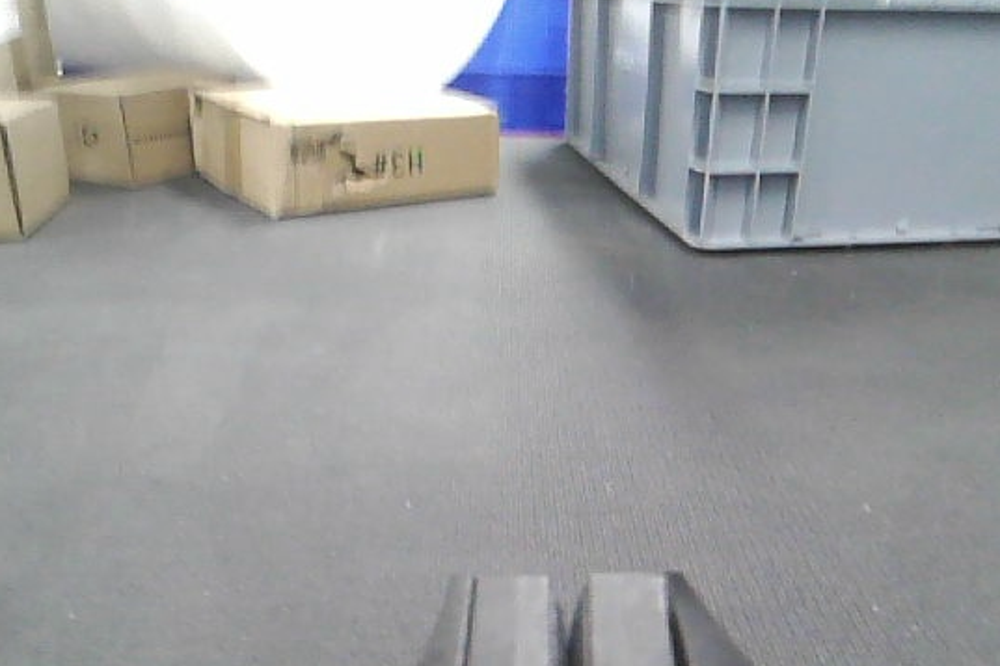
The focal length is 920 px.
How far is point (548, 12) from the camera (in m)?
1.48
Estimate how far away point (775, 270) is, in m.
0.75
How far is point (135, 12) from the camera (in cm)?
105.0
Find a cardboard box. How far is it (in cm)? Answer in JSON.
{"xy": [291, 155], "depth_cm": 84.6}
